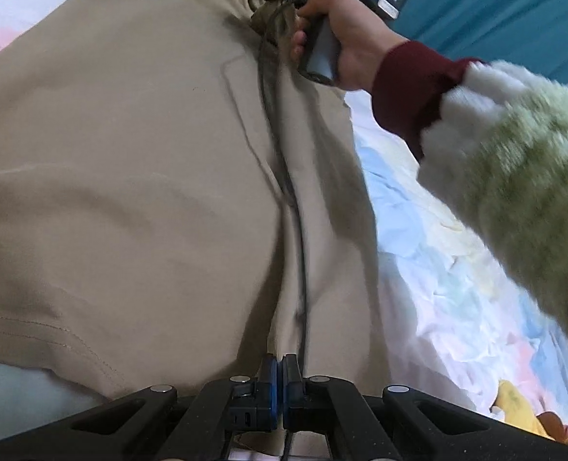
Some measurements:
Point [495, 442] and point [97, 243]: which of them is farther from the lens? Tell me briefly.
Point [97, 243], by depth.

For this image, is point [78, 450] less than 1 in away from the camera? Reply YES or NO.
NO

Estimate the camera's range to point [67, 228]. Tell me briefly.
About 5.3 in from the camera.

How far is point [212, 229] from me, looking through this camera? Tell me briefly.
Estimated at 7.4 in.

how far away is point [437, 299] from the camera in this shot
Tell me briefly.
Depth: 16.2 in.

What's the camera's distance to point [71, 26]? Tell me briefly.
It's 7.7 in away.

